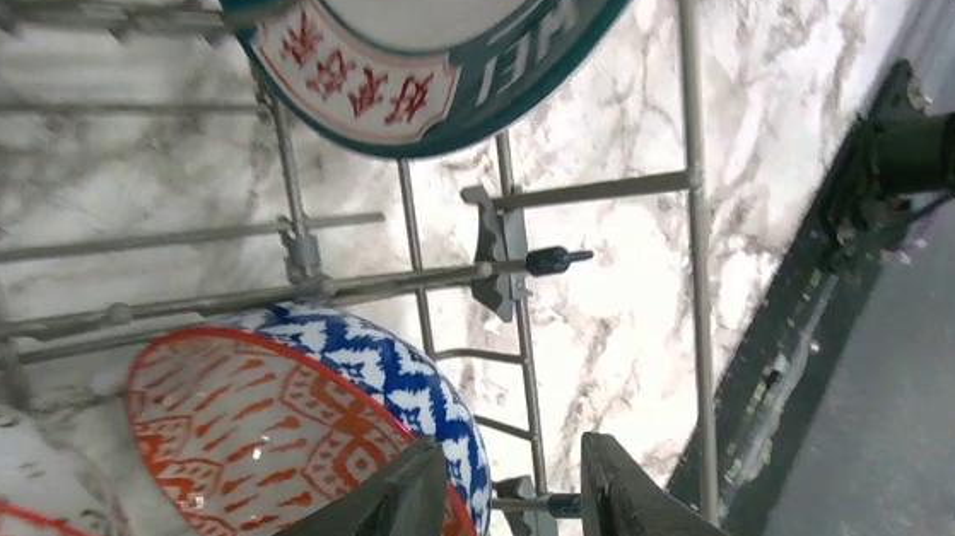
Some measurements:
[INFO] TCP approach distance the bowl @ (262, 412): 5.0 cm
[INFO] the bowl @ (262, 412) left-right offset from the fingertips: Left 8.6 cm
